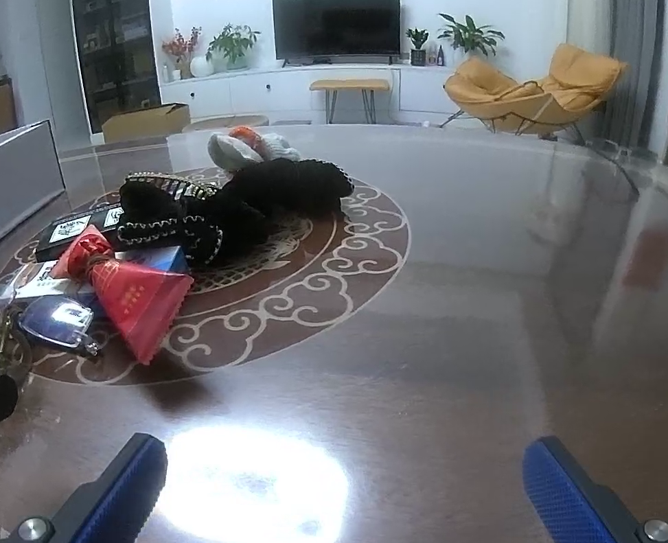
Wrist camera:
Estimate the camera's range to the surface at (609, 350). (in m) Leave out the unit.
0.261
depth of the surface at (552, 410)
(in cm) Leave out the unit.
22.3
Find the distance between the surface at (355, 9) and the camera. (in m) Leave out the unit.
2.494
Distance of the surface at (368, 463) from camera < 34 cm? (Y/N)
Y
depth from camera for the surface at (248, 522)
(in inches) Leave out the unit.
6.9
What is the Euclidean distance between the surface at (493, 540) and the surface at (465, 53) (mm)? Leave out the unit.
3013
